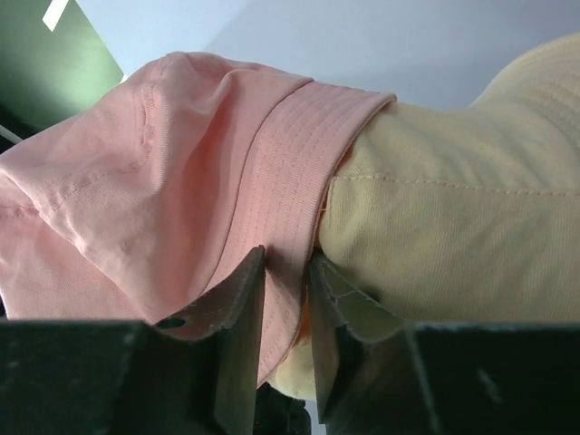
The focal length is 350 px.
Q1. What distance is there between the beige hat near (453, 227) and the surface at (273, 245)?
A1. About 0.069 m

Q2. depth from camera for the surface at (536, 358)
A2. About 0.033 m

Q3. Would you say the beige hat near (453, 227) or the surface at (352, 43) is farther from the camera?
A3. The surface at (352, 43)

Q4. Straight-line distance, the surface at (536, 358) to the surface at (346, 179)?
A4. About 0.104 m

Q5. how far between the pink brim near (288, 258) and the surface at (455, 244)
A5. About 0.062 m

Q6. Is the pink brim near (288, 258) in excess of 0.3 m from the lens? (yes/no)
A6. No

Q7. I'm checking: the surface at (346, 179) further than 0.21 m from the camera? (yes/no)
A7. No

